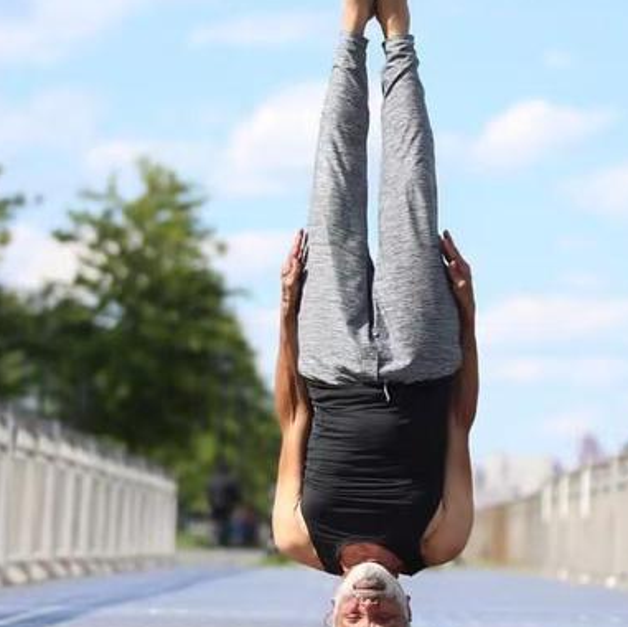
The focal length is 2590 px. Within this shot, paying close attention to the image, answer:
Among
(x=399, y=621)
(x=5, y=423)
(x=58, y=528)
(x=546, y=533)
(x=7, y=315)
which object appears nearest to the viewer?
(x=399, y=621)

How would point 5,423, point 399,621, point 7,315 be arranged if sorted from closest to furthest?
point 399,621, point 5,423, point 7,315

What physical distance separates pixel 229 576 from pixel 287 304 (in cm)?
2066

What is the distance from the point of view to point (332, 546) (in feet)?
29.9

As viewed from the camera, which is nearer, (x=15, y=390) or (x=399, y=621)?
(x=399, y=621)

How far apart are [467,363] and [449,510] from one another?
519 mm

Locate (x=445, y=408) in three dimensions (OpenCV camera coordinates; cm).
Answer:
(46, 33, 904)

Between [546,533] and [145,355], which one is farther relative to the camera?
[145,355]

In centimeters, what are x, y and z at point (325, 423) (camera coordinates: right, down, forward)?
(4, 38, 909)

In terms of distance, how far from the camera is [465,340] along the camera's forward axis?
912cm

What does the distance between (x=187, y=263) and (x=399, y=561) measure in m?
60.7

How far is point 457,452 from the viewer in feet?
29.9

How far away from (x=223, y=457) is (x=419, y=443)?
2410 inches

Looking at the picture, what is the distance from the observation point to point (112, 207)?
7072 centimetres

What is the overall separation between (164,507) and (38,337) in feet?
72.6

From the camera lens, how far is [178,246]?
6958 cm

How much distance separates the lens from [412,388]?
29.5 feet

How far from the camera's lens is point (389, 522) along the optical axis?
353 inches

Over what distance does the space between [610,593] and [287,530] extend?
16945mm

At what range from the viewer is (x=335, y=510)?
29.6ft

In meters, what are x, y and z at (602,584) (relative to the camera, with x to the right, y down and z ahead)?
(3.47, 3.26, 31.18)

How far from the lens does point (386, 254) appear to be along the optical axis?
896 centimetres
